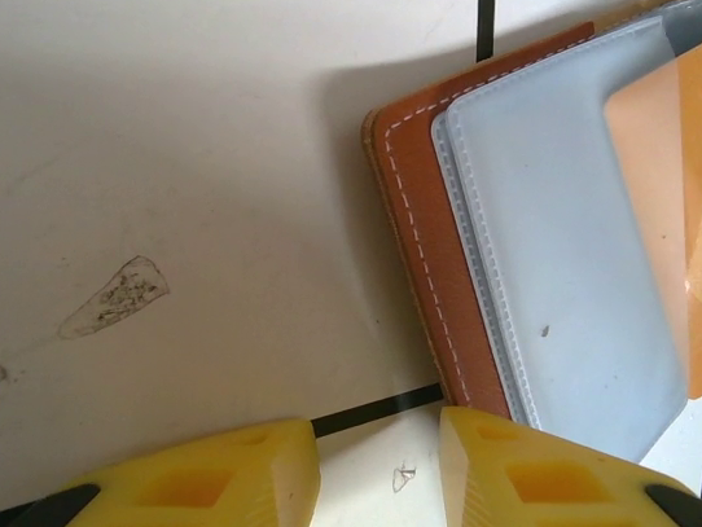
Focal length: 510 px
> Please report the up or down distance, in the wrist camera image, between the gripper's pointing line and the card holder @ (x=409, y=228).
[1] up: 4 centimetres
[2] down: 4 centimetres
1
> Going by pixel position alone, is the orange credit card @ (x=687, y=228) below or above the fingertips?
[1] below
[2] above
2
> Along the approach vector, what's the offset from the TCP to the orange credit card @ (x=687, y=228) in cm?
3 centimetres
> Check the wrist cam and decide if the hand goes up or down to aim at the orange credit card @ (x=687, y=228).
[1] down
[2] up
2
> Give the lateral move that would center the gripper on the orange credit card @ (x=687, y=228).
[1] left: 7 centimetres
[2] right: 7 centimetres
2
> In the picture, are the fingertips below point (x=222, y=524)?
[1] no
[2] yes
1
